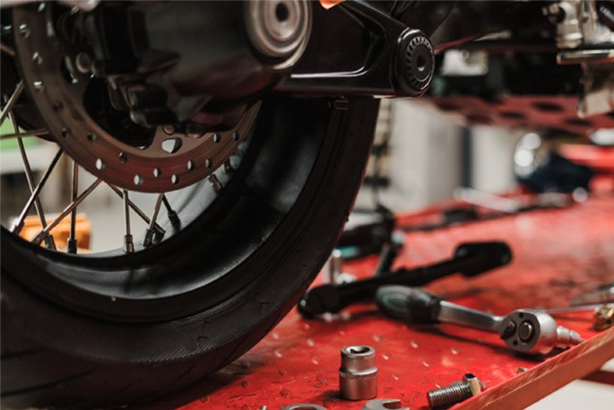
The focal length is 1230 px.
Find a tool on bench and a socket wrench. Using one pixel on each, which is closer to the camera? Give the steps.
Tool on bench: pixel (410, 277), depth ≈ 156.0 cm
Socket wrench: pixel (508, 327), depth ≈ 128.6 cm
Compare the depths: 128.6 < 156.0
Closer: socket wrench
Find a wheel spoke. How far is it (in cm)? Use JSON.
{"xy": [31, 184], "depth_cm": 117.7}
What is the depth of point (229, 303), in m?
1.182
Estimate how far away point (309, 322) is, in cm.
142.9
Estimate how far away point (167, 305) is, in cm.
114.2
